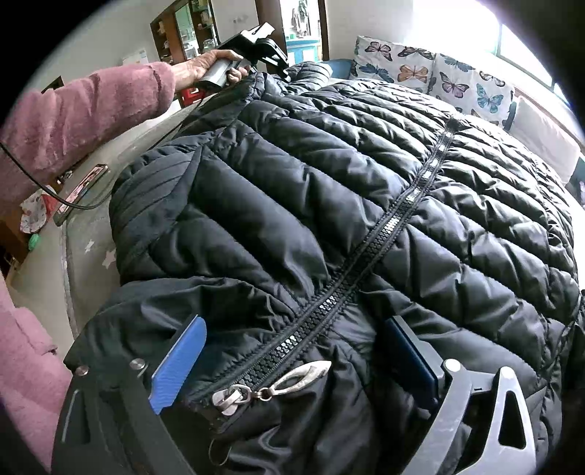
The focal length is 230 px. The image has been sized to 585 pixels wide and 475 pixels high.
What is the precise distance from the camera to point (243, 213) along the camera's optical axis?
14.7 cm

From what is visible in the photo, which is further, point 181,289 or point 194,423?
point 181,289

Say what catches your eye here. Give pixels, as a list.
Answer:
- phone (79, 194)
- pink sleeve (84, 113)

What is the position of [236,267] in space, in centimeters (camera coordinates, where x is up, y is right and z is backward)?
(-0.9, -3.3, -13.0)

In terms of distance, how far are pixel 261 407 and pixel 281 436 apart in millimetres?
18

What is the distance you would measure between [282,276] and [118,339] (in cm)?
10.8

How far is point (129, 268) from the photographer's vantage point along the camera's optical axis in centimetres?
13.4

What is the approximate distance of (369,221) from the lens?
14.2 cm

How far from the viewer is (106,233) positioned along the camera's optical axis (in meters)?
0.23

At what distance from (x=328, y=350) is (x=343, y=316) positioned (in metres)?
0.02

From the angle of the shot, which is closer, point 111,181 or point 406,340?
point 406,340

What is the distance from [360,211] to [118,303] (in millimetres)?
168

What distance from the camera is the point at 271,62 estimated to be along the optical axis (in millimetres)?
336

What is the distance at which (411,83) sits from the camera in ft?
3.78

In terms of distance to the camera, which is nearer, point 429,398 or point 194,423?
point 429,398

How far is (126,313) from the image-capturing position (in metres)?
0.10

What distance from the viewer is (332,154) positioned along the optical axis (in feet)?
0.57

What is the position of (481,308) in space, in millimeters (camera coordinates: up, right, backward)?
(-34, 113, -96)
